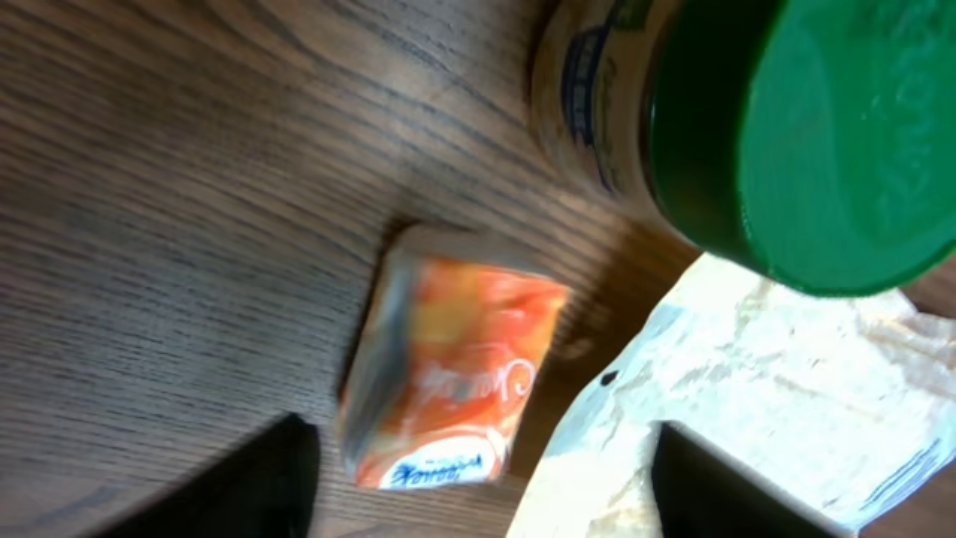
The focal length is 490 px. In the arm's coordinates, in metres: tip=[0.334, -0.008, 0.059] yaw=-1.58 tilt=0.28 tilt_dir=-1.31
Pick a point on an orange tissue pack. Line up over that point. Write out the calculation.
Orange tissue pack: at (466, 304)
Going straight down, the gripper lands at: (446, 368)
Gap right in the image ≈ 0.006 m
Gap up in the image ≈ 0.014 m
Image right, in the arm's axes = (cos(yaw), sin(yaw)) = (cos(-1.58), sin(-1.58)) = (-0.009, -1.000)
Image up, in the arm's axes = (-sin(yaw), cos(yaw)) = (1.000, -0.009)
Move = gap right · image right + gap up · image up = 0.006 · (-0.009, -1.000) + 0.014 · (1.000, -0.009) = (0.014, -0.006) m
New position = tip + move = (0.334, -0.008) + (0.014, -0.006) = (0.348, -0.014) m
Distance to move = √(0.014² + (-0.006)²) = 0.015 m
Already lined up (within 0.02 m)? 0.015 < 0.02, so yes
